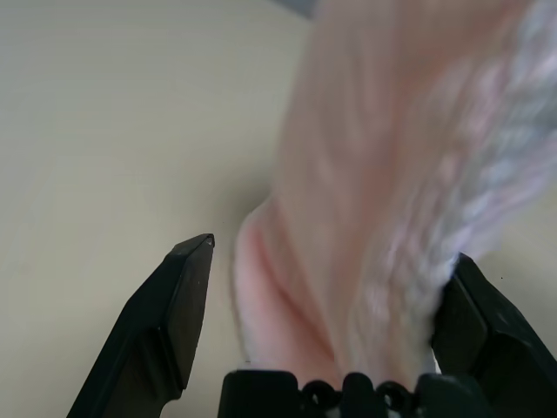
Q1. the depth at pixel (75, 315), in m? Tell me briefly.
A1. 0.205m.

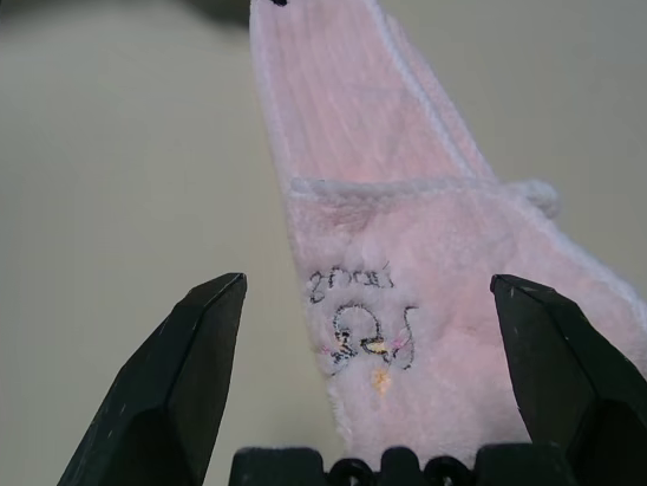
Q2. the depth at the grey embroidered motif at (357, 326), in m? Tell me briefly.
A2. 0.205m.

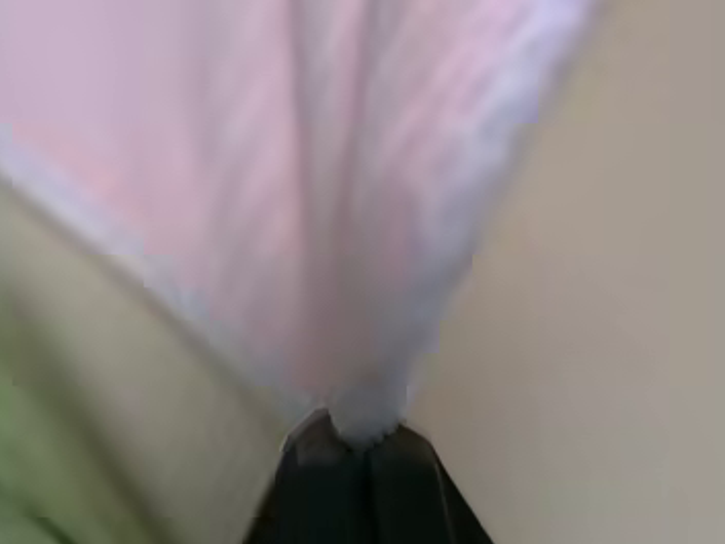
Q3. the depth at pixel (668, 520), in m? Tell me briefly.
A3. 0.154m.

